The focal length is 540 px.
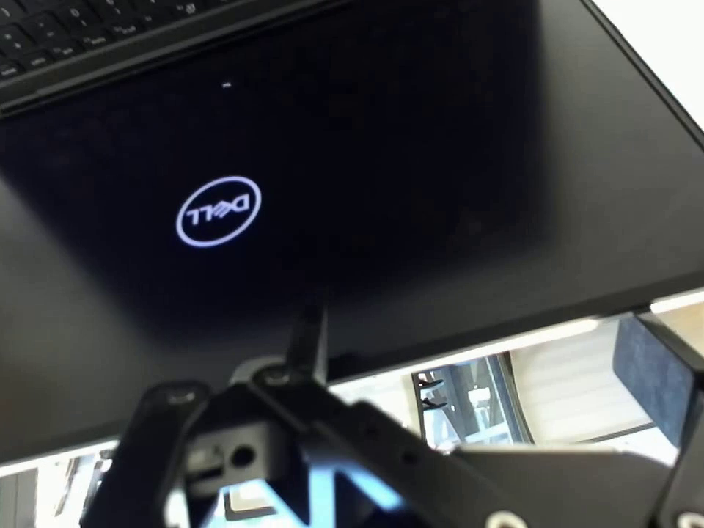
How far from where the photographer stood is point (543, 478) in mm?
88

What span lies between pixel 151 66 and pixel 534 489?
0.980ft

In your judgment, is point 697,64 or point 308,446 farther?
point 697,64

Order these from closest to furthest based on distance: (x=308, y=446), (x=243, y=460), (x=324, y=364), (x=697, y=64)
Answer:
(x=308, y=446) → (x=243, y=460) → (x=324, y=364) → (x=697, y=64)

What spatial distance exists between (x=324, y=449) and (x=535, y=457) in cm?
3.7

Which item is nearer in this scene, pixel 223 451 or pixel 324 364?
pixel 223 451

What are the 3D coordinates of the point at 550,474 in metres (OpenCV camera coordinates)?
(0.033, 0.035, 0.089)

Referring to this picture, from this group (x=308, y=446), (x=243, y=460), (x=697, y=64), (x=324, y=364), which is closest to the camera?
(x=308, y=446)

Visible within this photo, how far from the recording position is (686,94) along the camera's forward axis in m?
0.49

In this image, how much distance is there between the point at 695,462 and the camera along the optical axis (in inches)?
3.21

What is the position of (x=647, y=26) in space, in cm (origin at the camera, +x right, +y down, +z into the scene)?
(21.9, -17.6, 39.2)

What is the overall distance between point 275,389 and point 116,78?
261mm

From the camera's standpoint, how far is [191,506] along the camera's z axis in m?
0.10

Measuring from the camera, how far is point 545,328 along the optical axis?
6.35 inches

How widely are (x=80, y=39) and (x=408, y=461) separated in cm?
29.5

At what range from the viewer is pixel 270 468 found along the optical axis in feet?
0.38

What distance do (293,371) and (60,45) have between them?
26.1cm

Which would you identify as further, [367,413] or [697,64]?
[697,64]

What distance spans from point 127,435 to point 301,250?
112mm

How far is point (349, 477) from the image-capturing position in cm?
8.8

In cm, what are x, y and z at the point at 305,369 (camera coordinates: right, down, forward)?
(-1.0, 2.4, 12.1)

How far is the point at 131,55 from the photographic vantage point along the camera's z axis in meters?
0.30

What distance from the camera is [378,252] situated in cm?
19.3
